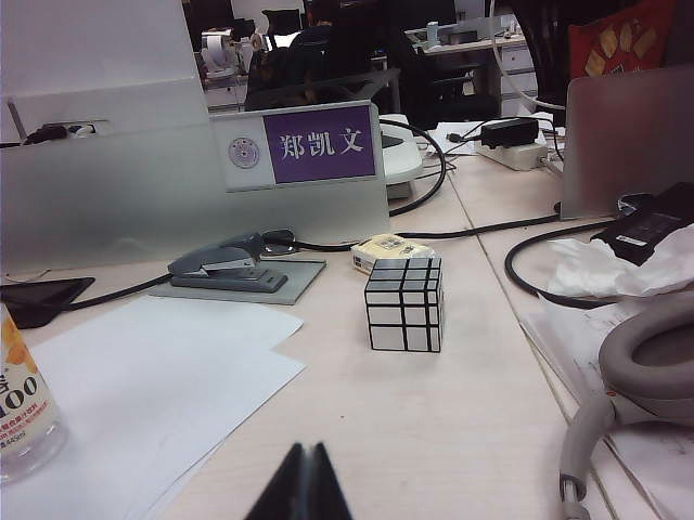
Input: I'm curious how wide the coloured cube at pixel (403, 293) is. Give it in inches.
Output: roughly 2.4 inches
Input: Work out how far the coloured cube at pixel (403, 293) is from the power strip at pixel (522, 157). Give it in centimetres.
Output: My estimate is 50.6 centimetres.
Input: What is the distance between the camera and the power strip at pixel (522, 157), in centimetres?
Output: 78.8 centimetres, roughly.
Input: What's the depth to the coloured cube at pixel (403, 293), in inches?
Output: It's roughly 14.9 inches from the lens.
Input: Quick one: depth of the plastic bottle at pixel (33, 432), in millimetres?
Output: It's 332 millimetres away.
